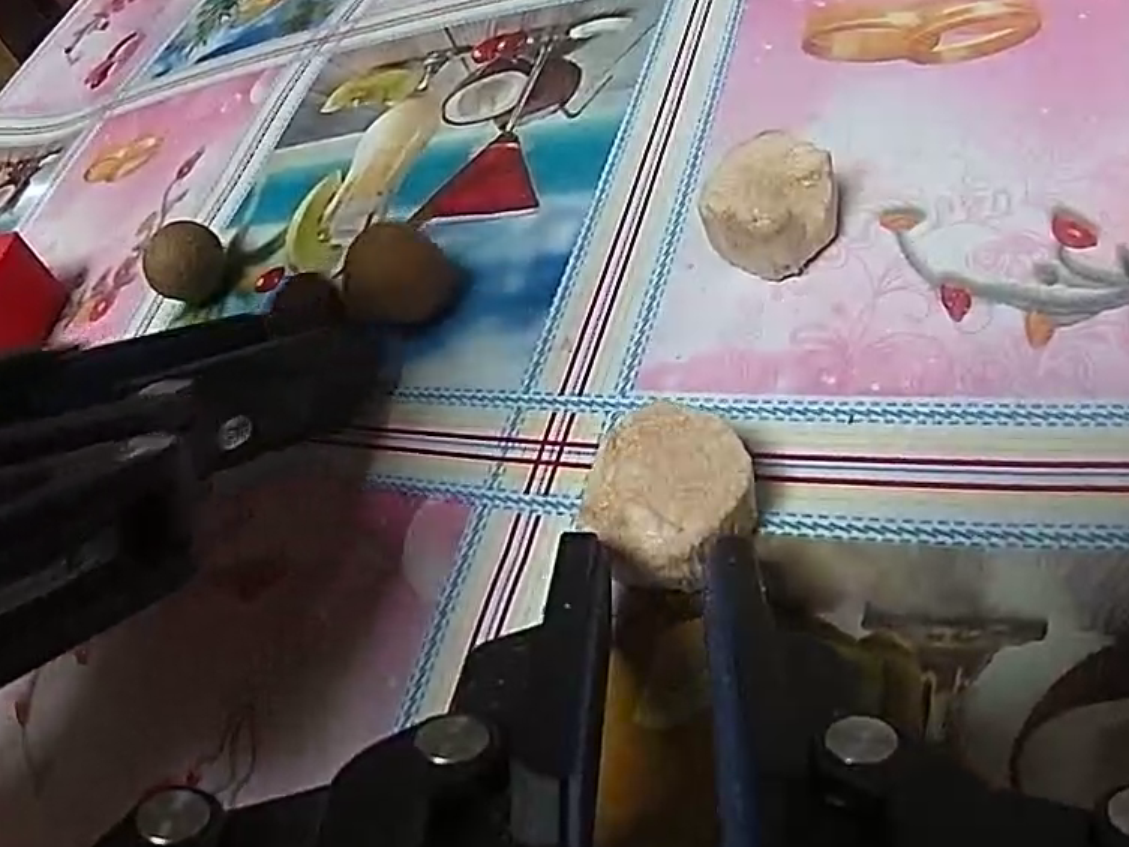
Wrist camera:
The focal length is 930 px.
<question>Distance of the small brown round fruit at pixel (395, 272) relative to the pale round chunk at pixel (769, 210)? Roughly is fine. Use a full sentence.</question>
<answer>A straight line from the pale round chunk at pixel (769, 210) to the small brown round fruit at pixel (395, 272) would be 7 cm long.</answer>
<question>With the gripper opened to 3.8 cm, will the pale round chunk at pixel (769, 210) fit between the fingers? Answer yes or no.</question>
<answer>yes</answer>
